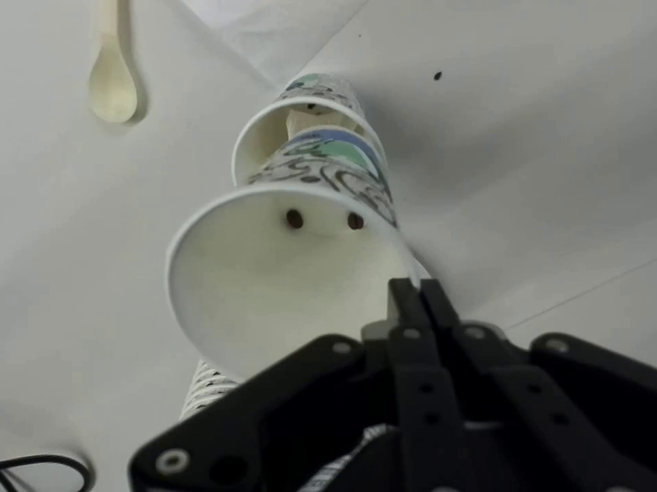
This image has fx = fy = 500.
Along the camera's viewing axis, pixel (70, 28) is 35 centimeters out.
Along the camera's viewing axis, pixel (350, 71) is 37 centimeters out.
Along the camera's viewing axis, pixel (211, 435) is 9 centimeters out.
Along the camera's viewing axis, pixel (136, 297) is 50 centimeters out.
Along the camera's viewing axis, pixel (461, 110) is 38 centimeters out.
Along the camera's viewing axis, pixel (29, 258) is 48 centimeters out.
